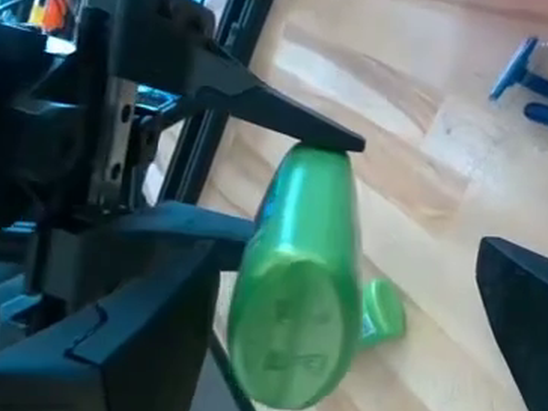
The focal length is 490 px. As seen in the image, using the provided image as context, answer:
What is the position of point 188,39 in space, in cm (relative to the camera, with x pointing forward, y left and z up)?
(14.7, 2.5, 5.0)

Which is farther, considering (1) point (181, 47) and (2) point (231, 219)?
(2) point (231, 219)

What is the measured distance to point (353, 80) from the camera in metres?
0.400

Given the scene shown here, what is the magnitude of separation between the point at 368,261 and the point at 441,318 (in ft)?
0.245

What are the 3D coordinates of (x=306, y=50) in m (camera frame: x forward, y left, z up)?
(0.463, -0.031, 0.148)

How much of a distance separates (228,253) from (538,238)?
0.184 metres

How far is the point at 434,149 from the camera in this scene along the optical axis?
1.055 ft

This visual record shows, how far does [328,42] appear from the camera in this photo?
17.11 inches

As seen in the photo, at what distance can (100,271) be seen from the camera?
15.3 centimetres

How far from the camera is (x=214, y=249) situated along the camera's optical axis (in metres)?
0.103

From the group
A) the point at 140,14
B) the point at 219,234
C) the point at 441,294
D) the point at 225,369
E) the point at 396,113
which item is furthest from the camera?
the point at 225,369

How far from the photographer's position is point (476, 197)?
0.949 ft

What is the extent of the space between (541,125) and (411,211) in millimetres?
101

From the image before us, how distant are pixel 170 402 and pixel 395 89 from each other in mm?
320

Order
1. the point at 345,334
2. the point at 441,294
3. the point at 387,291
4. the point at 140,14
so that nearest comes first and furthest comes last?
the point at 345,334, the point at 140,14, the point at 441,294, the point at 387,291

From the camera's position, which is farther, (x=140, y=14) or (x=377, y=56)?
(x=377, y=56)

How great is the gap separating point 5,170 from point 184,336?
0.088 meters

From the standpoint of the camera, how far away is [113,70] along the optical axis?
147mm

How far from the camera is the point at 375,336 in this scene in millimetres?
318

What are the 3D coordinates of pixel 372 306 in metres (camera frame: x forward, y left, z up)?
(0.316, -0.064, -0.065)

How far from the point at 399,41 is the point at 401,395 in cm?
25.1

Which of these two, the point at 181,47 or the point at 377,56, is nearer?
the point at 181,47

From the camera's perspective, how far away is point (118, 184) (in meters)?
0.171
